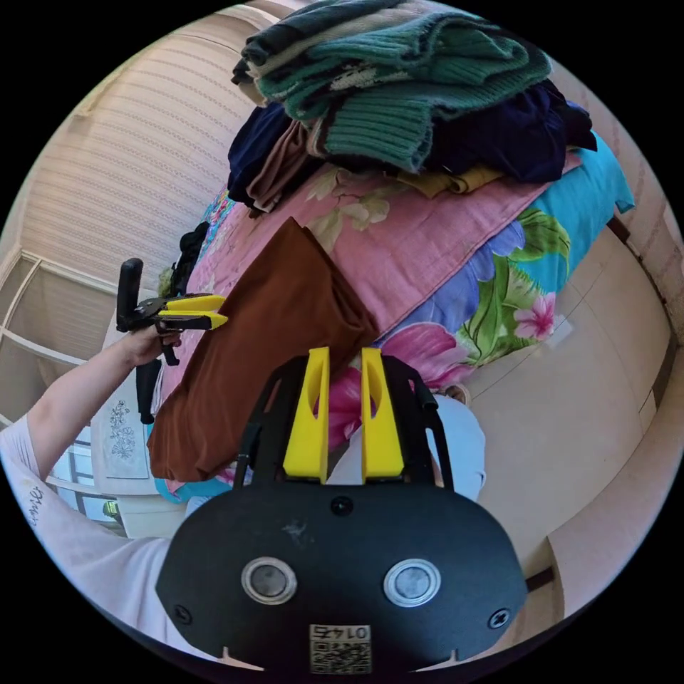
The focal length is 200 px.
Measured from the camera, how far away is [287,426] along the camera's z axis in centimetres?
7.3

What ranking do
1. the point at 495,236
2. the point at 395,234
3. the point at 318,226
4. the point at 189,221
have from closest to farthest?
1. the point at 495,236
2. the point at 395,234
3. the point at 318,226
4. the point at 189,221

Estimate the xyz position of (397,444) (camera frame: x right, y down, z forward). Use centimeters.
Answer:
(1.9, 3.4, 6.6)

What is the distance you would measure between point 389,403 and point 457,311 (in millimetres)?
95

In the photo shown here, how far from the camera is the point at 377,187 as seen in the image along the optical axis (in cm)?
16.5

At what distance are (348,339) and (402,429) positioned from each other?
0.309ft

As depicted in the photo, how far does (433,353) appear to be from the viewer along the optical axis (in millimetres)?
146

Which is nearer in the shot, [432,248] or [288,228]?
[432,248]

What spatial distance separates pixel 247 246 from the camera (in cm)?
31.4

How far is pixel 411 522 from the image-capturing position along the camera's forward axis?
38mm

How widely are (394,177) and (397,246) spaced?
0.083 meters

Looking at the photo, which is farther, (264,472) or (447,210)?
(447,210)

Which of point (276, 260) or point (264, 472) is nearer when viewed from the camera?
point (264, 472)

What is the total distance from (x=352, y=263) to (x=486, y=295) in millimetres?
114

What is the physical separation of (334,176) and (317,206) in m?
0.058

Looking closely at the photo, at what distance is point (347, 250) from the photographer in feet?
0.564

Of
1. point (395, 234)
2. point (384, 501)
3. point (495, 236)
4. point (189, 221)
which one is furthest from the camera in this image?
point (189, 221)

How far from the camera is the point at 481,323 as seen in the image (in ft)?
0.438

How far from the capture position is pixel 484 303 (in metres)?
0.126

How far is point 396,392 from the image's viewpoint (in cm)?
8.7

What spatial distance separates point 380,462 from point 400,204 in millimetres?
192

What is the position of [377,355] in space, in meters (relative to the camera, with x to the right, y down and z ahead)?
(0.018, 0.003, 0.110)

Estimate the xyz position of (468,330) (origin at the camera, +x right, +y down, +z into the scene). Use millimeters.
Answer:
(96, -15, 136)
